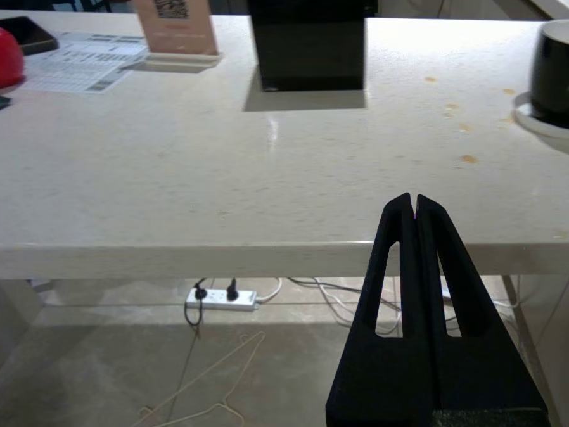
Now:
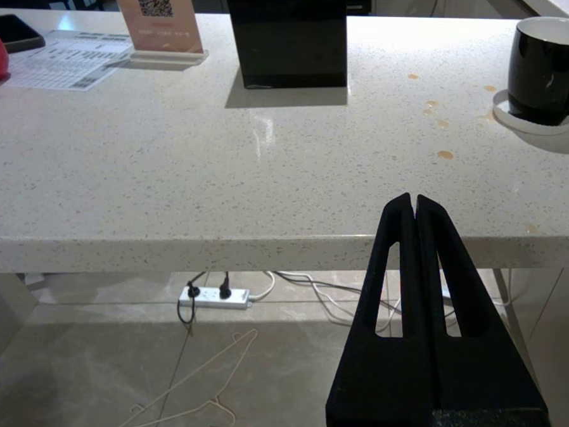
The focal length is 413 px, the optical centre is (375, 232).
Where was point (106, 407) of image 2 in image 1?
[114, 410]
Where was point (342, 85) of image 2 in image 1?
[360, 87]
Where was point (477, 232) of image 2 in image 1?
[506, 238]
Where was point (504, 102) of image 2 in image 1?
[525, 106]
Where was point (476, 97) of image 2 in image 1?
[496, 100]
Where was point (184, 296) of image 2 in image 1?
[191, 298]
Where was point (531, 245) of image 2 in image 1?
[560, 251]
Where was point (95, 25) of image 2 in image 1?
[108, 27]
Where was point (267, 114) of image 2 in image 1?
[286, 118]
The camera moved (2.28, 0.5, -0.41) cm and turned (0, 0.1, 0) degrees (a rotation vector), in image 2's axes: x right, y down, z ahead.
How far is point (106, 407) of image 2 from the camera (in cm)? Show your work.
Match in image 1: (114, 410)
Lens distortion: small
With the camera's turn undone = (114, 410) rotated by (0, -0.1, 0) degrees = (113, 410)
Parallax in x = 113 - 106 = 7 px, too small to triangulate
Estimated depth ≈ 109.0 cm
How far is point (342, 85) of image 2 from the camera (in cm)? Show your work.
Match in image 1: (360, 87)
Lens distortion: small
With the camera's turn undone = (360, 87) rotated by (0, -0.1, 0) degrees = (359, 87)
Parallax in x = 359 - 342 = 17 px
Pixels from centre = 359 - 375 = -16 px
Depth = (focal length × move right - pixels from centre × move ahead) / parallax = (413 × 2.28 - (-16) × (-0.41)) / 17 = (941.64 - 6.56) / 17 = 935.08 / 17 = 55.0 cm
